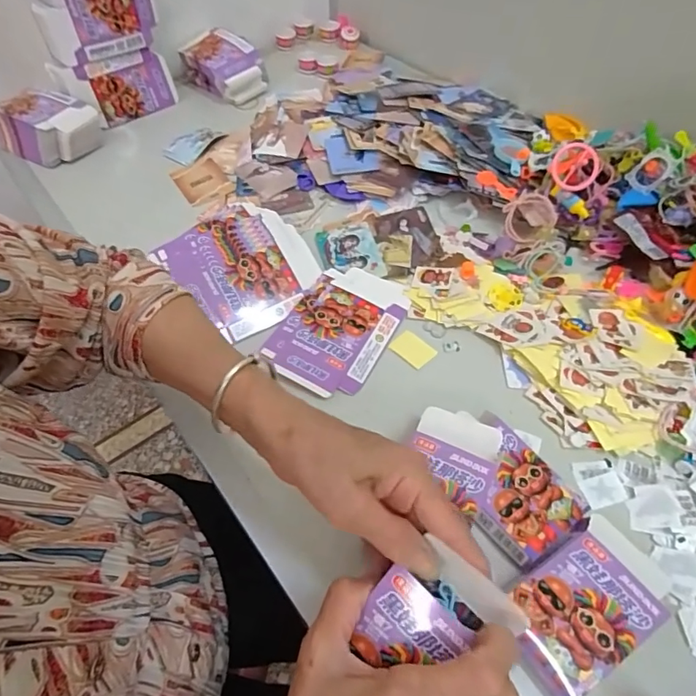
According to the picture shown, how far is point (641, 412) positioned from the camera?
0.415 meters

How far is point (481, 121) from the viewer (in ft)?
2.180

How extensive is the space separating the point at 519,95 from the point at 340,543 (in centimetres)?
74.4

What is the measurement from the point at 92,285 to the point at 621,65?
2.388 ft

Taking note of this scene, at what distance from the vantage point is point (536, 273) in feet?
1.756

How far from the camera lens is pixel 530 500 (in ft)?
1.181

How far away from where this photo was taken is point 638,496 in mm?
382

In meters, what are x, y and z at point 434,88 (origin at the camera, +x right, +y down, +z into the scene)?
(0.124, -0.377, 0.724)

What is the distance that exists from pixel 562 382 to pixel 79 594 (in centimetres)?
39.6

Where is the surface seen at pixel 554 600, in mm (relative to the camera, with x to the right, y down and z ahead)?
(134, 165, 319)

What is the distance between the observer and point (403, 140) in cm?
63.5

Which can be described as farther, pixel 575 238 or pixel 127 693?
pixel 575 238

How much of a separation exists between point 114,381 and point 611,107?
114.5cm

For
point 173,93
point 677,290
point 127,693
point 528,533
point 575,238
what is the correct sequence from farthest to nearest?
point 173,93 > point 575,238 > point 677,290 > point 528,533 > point 127,693

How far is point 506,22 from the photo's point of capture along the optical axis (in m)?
0.673

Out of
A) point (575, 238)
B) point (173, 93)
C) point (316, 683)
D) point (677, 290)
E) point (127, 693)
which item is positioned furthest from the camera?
point (173, 93)

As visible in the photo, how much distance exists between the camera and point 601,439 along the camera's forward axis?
16.17 inches

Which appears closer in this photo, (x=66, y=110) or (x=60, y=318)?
(x=60, y=318)

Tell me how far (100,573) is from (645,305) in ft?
1.712

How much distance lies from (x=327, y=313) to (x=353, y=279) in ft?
0.198

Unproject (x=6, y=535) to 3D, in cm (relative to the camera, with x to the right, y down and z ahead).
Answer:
(-16.8, 9.2, 22.7)

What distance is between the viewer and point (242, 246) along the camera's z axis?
50.7 centimetres

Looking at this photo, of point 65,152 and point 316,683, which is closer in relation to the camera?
point 316,683
